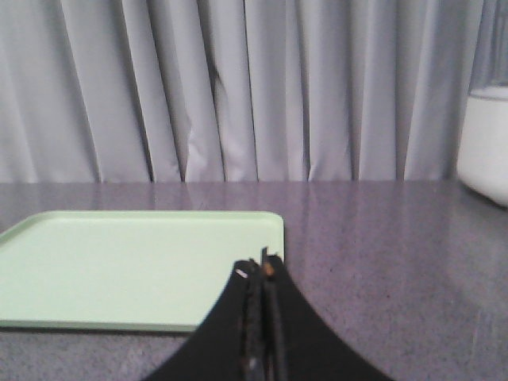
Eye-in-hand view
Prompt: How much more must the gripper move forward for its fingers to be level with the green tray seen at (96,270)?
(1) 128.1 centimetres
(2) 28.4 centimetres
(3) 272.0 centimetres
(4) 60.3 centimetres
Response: 2

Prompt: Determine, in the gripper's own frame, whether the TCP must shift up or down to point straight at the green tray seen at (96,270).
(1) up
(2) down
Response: 2

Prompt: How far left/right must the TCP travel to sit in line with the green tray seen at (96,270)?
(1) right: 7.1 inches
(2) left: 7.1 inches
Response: 2

